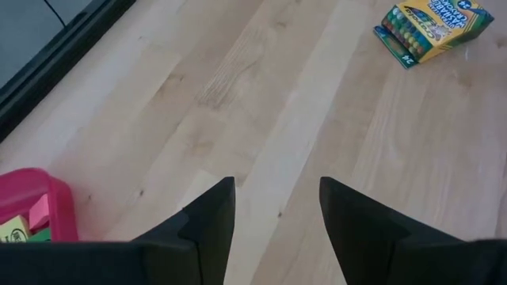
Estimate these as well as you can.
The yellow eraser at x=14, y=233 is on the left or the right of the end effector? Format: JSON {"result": "left"}
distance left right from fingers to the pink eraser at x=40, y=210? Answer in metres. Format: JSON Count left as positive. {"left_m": 0.201}
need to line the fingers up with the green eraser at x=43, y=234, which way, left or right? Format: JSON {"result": "left"}
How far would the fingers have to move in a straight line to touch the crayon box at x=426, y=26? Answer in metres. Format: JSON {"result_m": 0.314}
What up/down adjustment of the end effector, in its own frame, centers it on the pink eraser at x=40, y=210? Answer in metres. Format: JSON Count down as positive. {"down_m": 0.076}
